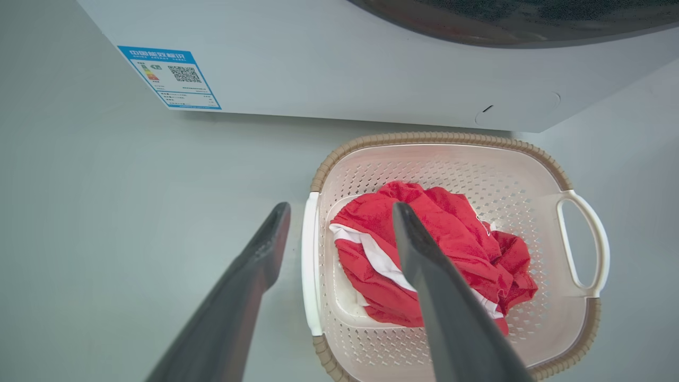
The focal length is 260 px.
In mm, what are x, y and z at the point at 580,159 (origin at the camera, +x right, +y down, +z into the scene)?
(492, -90, 517)

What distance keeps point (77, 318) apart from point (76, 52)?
395 mm

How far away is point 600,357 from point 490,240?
36.1cm

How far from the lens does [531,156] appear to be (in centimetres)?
28.5

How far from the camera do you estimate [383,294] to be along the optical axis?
0.296 metres

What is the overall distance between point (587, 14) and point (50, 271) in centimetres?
61.1

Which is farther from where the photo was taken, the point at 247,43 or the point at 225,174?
the point at 225,174

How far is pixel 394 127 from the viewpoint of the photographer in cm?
43.1

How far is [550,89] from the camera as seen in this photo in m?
0.329

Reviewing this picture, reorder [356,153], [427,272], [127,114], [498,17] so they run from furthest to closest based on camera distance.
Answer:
[127,114], [356,153], [498,17], [427,272]

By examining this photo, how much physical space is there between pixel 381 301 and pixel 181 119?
386 mm

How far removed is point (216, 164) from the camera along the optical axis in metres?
0.382

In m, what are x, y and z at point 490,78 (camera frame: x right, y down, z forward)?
(0.181, -0.151, 0.310)

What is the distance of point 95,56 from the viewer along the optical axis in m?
0.384

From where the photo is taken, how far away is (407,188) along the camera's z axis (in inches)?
13.65

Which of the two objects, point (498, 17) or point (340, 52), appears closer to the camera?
point (498, 17)

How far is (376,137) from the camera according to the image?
10.39 inches

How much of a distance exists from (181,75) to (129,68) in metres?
0.160

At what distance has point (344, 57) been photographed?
0.937 feet

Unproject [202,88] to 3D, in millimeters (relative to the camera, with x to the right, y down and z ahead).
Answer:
(-183, -152, 340)

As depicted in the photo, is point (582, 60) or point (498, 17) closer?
point (498, 17)

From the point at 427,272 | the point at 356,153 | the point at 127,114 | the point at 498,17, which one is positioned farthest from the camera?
the point at 127,114

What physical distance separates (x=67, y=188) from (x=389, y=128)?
475 millimetres
